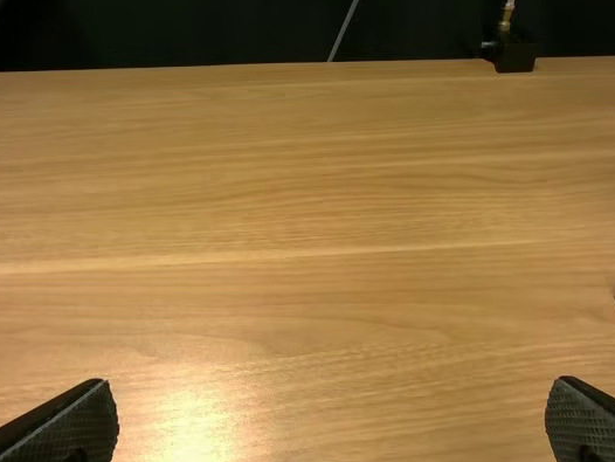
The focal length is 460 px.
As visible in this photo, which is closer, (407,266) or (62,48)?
(407,266)

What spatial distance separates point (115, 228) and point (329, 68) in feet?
1.13

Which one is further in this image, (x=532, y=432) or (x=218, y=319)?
(x=218, y=319)

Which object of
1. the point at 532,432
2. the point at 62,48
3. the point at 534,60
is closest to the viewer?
the point at 532,432

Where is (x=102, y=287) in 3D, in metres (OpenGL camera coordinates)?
(-0.130, -0.036, -0.295)

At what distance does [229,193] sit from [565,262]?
0.824ft

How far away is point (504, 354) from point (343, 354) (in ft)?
0.29

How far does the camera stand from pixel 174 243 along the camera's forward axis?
1.066 ft

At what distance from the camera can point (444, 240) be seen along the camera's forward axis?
12.56 inches

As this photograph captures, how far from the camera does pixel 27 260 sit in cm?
31.6

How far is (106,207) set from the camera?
0.36 m

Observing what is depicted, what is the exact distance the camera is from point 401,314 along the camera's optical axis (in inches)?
10.62

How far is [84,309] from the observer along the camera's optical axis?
0.919ft

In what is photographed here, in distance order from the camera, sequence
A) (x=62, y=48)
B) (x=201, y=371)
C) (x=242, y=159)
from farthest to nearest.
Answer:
1. (x=62, y=48)
2. (x=242, y=159)
3. (x=201, y=371)

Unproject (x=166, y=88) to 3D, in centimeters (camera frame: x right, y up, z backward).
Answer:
(-15.9, 16.1, -52.8)

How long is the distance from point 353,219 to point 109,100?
1.078 feet

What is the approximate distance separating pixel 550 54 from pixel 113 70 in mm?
575

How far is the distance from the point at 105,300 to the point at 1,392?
71 millimetres

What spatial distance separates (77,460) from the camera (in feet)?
0.23

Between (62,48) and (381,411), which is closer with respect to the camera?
(381,411)

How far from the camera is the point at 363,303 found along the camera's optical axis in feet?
0.91

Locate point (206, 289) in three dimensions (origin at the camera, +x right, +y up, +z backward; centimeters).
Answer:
(-6.3, -3.7, -29.0)

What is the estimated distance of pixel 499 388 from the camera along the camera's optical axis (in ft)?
0.75
